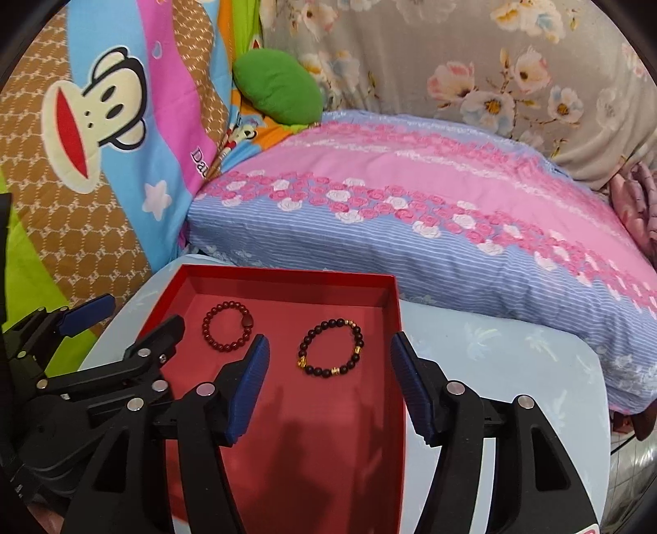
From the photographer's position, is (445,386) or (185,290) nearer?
(445,386)

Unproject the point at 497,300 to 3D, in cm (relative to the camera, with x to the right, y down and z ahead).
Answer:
(21.3, 3.1, 27.3)

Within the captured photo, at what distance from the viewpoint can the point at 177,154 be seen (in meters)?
0.34

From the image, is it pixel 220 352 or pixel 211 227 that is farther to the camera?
pixel 211 227

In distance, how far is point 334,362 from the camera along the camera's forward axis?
0.23 m

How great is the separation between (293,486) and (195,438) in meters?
0.15

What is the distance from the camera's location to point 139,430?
49mm

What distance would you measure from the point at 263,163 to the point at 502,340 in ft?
1.74

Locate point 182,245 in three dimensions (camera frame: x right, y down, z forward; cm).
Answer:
(-26.8, -5.7, 40.6)

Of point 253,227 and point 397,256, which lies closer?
point 397,256

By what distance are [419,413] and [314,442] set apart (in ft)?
0.45

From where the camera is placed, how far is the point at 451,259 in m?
0.28

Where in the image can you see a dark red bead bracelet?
[227,326]

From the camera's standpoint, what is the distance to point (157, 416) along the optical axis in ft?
0.20

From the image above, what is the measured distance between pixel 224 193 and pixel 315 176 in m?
0.17

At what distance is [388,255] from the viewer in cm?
30.2

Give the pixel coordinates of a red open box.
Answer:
(393, 328)

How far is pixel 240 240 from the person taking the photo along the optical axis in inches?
14.62

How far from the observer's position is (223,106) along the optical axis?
1.487 feet
